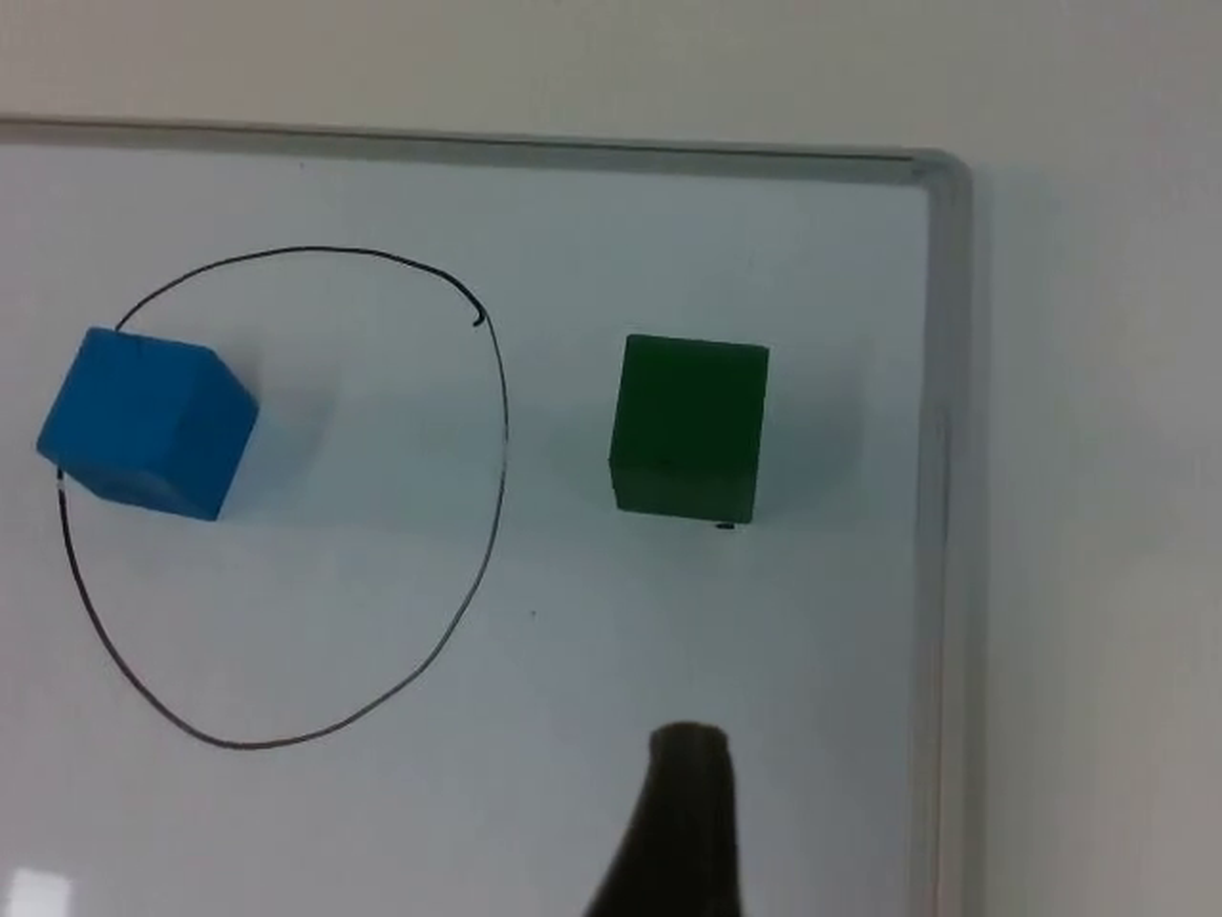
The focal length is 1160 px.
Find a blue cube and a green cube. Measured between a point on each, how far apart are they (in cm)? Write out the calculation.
Blue cube: at (146, 423), depth ≈ 40.4 cm
Green cube: at (688, 426), depth ≈ 38.4 cm
Gap in the image plane ≈ 18.6 cm
Depth gap = 40.4 - 38.4 = 2.0 cm
Straight-line distance = √(gap in the image plane² + depth gap²) = √(18.6² + 2.0²) = 18.7 cm
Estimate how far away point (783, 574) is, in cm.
41.5
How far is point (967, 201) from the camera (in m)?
0.466
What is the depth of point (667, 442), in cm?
38.3
